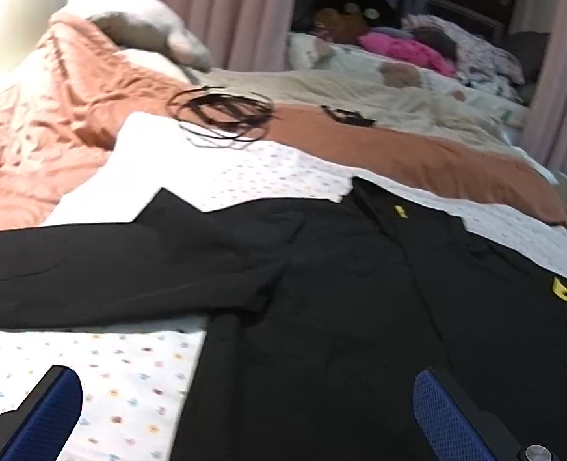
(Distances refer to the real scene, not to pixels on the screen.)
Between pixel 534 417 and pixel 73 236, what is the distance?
599mm

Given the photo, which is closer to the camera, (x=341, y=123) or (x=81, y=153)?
(x=81, y=153)

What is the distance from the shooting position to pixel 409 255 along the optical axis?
582 mm

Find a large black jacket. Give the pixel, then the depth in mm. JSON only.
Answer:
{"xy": [371, 320], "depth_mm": 433}

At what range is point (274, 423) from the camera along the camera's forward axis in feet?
0.961

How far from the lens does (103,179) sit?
638mm

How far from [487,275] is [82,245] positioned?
599 mm

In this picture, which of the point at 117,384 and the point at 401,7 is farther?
the point at 401,7

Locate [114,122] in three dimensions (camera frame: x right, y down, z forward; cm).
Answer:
(-33.6, -22.3, 73.5)

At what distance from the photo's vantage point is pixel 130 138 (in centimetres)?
72.9

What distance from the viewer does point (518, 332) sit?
469 mm

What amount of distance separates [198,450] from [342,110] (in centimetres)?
92.3

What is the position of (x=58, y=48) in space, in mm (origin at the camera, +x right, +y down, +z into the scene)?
(-491, -418, 725)

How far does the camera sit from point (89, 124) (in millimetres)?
721

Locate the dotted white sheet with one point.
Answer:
[86, 385]

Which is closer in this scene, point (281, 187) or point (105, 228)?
point (105, 228)

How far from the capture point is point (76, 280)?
0.397m

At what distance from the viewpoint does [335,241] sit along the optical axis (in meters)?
0.572

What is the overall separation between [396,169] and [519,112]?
133.4cm
